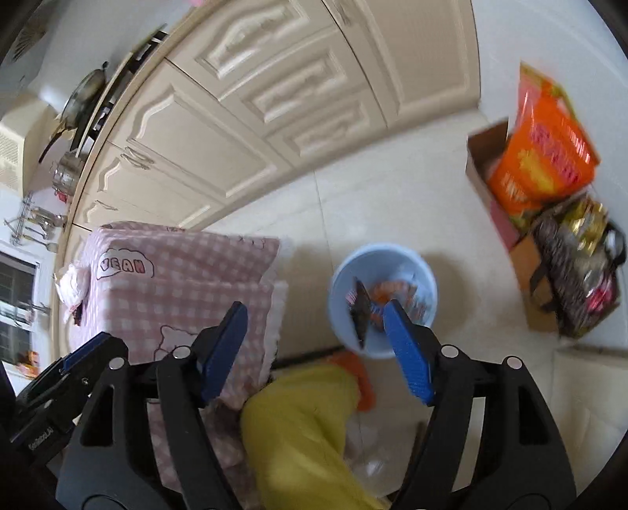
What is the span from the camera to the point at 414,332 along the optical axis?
88 millimetres

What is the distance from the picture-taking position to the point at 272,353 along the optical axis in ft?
1.270

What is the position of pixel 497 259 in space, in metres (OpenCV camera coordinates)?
(0.558, 0.054, 0.592)

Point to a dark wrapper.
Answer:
(358,313)

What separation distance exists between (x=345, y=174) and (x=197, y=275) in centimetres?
74.2

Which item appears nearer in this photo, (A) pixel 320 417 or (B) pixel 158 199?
(A) pixel 320 417

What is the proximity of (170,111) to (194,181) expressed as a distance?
1.217ft

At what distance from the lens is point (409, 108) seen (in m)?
0.718

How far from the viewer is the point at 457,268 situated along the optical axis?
25.64 inches

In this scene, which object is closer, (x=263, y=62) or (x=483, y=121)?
(x=263, y=62)

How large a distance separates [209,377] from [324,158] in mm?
953

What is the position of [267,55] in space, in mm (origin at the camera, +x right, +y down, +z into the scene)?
(-127, -492, 491)

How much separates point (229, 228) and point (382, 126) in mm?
865

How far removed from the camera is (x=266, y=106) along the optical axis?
65.4 cm

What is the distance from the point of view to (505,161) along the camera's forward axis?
46.2 centimetres

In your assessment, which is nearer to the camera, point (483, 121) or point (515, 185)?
point (515, 185)

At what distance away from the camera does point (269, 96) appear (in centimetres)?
62.3

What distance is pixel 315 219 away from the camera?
3.104ft
